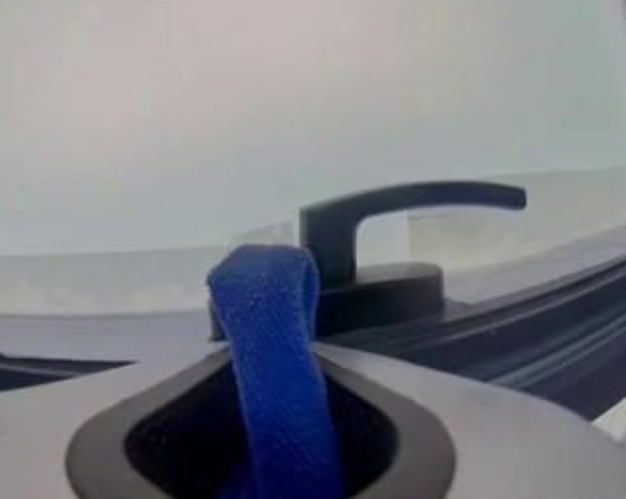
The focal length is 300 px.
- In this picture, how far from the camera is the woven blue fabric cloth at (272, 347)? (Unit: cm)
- It's about 6.0 centimeters away.
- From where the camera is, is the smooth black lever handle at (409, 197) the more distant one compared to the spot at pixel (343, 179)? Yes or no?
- no
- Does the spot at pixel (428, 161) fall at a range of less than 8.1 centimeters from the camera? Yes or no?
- no
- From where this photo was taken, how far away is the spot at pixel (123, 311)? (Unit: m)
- It's about 0.163 meters away.
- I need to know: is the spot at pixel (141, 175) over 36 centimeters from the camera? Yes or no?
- no
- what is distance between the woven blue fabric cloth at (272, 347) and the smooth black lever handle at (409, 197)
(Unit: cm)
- Looks like 10.8 centimeters.
